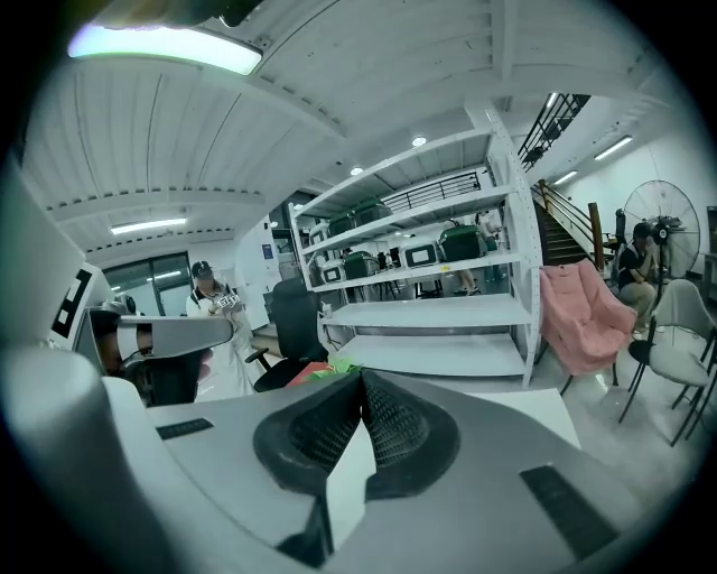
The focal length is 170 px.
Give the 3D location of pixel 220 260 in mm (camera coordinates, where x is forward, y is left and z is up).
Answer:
(3461, 3512, 696)

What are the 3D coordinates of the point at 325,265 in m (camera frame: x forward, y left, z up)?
(1.863, 0.403, 0.264)

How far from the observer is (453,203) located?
36.80 inches

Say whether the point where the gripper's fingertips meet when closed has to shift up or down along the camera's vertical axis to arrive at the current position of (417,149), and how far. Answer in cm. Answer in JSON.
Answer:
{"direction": "up", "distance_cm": 102.5}

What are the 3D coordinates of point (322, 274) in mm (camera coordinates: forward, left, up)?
(1913, 452, 167)

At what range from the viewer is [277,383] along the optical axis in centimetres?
109.7

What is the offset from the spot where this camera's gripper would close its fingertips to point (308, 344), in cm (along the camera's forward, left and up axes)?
(125.0, 43.8, -42.3)

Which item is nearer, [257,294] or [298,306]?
[298,306]

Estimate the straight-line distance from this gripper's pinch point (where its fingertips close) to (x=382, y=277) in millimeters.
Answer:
1270

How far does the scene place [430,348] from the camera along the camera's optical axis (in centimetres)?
166.1

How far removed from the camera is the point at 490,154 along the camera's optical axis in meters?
1.035

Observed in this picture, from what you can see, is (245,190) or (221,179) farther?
(245,190)

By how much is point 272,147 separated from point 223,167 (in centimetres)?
74.9

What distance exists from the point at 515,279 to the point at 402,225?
3.836 ft

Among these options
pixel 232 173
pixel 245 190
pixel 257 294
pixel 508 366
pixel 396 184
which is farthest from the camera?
pixel 257 294

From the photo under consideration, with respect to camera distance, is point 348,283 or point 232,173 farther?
point 232,173

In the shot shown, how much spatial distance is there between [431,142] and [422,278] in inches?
90.11

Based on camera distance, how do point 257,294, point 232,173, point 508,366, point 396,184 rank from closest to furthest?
1. point 508,366
2. point 396,184
3. point 232,173
4. point 257,294

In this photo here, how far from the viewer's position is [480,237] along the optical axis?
3.344 ft

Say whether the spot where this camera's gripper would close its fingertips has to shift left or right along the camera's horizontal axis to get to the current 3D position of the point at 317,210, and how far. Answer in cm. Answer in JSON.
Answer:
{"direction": "left", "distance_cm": 47.3}

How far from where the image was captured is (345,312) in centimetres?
198.6

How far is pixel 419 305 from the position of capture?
5.421 ft

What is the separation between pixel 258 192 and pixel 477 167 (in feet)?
10.808

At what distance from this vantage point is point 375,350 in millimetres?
1910

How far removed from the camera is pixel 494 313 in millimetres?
1083

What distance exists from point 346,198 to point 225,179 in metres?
2.021

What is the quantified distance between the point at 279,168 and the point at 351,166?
15.914ft
